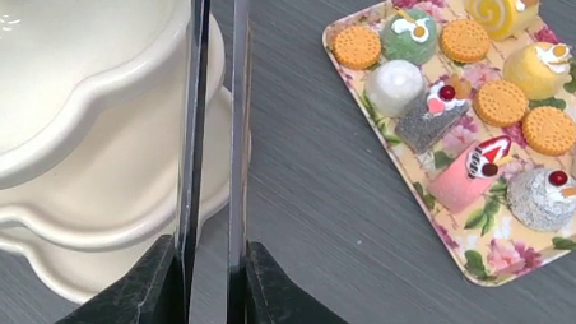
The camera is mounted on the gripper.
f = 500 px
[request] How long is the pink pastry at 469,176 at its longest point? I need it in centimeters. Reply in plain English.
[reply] I make the pink pastry at 469,176 about 7.4 centimeters.
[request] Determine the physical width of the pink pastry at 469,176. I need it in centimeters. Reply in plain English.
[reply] Maybe 3.5 centimeters.
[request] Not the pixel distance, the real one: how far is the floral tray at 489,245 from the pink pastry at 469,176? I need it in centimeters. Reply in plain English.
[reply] About 7.4 centimeters.
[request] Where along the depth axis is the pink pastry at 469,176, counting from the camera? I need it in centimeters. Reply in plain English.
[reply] That's 40.9 centimeters.
